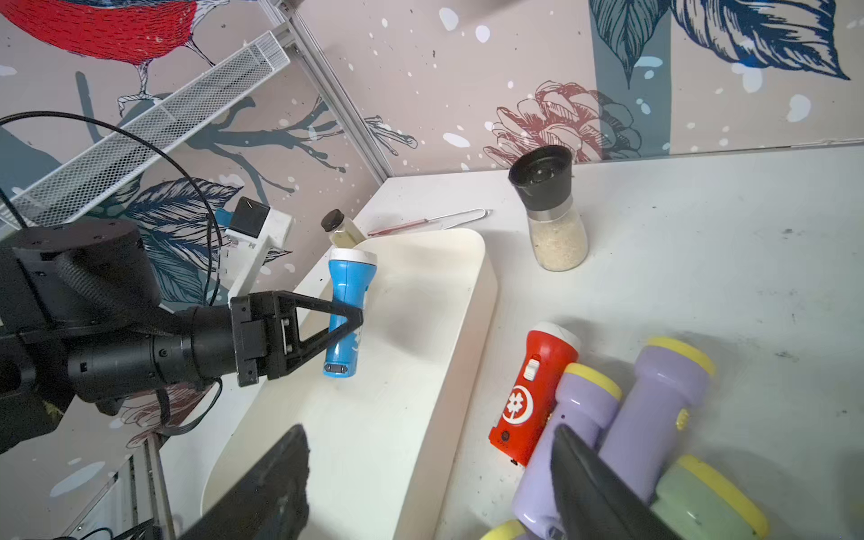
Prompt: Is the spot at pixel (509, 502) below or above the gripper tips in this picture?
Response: In the picture, the spot at pixel (509, 502) is below the gripper tips.

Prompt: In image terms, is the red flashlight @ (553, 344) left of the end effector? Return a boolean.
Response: false

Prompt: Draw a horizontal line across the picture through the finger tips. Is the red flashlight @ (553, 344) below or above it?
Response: The red flashlight @ (553, 344) appears above the finger tips in the picture.

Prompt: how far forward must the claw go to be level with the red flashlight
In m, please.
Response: The along-axis distance from the fingertips to the red flashlight works out to 0.157 m.

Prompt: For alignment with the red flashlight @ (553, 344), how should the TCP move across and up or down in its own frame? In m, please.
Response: The in-plane displacement from the gripper axis to the red flashlight @ (553, 344) amounts to 0.112 m right and 0.095 m down.

